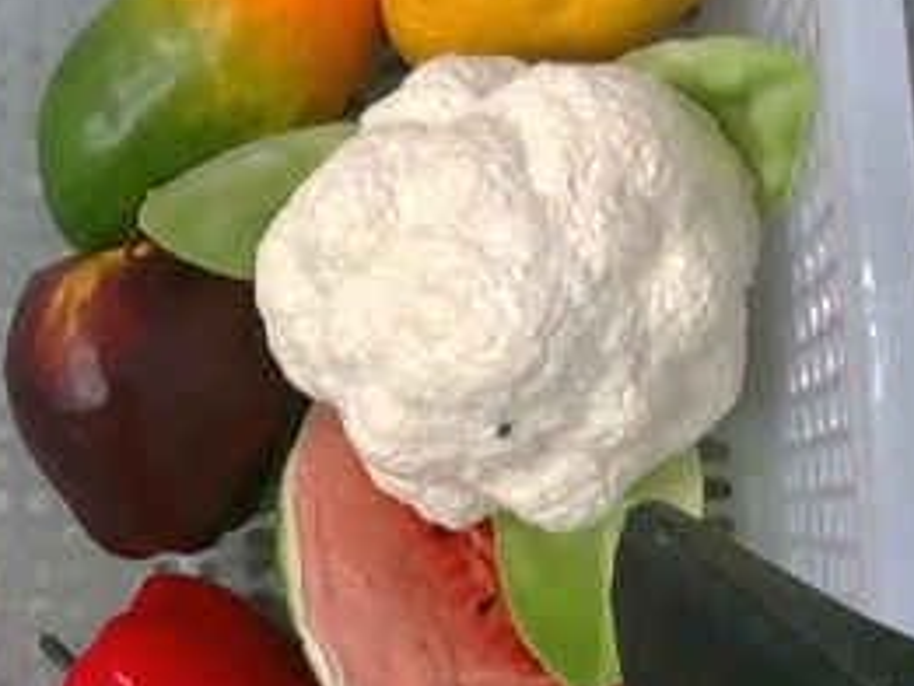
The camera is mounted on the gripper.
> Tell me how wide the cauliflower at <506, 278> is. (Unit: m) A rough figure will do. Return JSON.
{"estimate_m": 0.10}
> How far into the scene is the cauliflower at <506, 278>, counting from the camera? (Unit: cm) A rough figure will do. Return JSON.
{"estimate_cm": 28}
